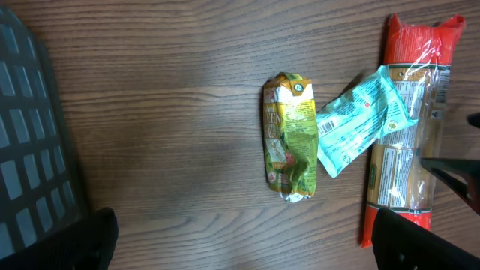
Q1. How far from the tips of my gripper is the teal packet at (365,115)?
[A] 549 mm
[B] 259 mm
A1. B

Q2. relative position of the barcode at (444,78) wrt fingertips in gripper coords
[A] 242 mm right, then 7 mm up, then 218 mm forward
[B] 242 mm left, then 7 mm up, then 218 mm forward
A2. A

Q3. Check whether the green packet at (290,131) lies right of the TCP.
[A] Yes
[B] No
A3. A

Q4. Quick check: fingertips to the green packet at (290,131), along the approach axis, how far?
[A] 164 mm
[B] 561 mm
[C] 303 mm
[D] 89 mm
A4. A

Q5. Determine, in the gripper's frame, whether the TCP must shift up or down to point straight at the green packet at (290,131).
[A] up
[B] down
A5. B

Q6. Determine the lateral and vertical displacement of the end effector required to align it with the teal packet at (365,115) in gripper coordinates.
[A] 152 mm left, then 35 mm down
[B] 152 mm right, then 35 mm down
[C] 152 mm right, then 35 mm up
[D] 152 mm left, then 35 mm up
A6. B

